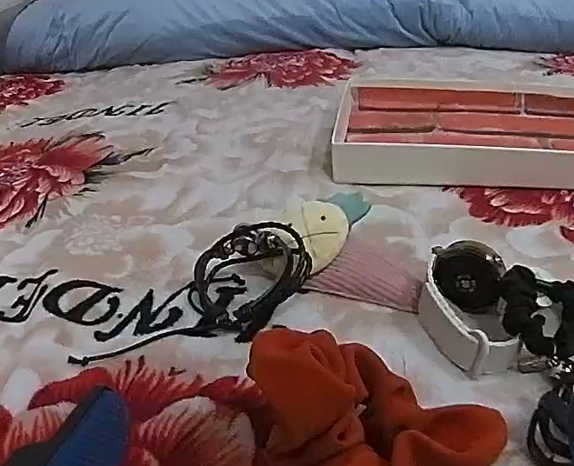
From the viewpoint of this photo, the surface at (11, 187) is 49.2 cm away.
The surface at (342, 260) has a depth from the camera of 31.4 cm.
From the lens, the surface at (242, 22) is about 96.3 cm away.
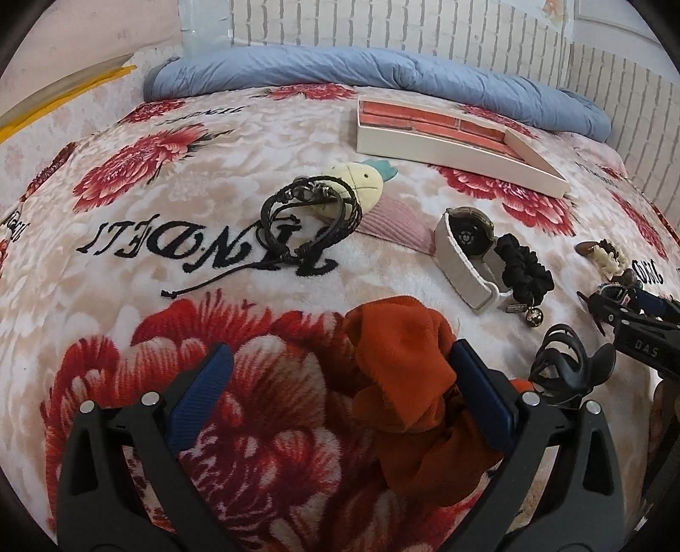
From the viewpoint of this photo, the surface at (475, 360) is 8.6 cm away.
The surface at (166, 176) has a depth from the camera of 25.1 cm.
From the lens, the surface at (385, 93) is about 62.8 cm away.
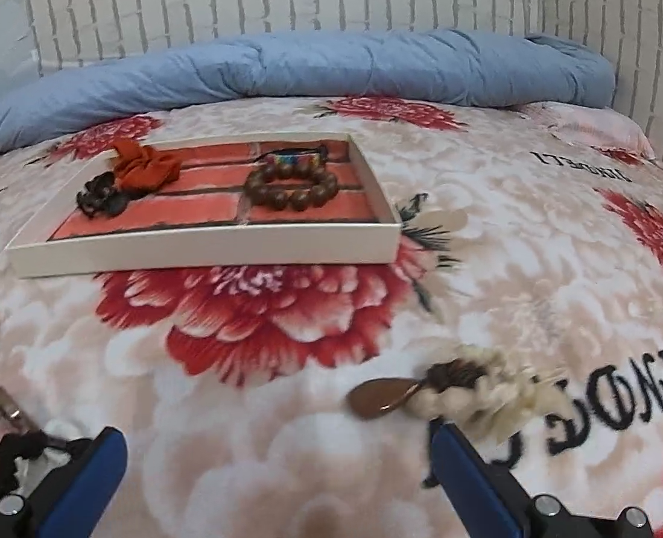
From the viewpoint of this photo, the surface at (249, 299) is 24.8 cm away.
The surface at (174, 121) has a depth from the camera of 63.6 cm.
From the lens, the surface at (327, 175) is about 37.3 cm away.
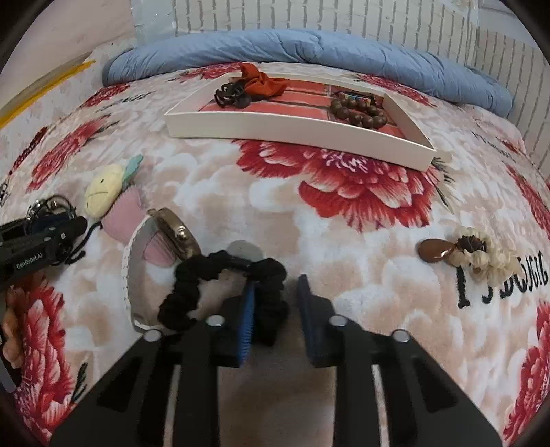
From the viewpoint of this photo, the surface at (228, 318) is 8.2 cm away.
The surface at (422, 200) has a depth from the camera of 18.4 cm.
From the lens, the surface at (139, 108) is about 33.9 cm away.
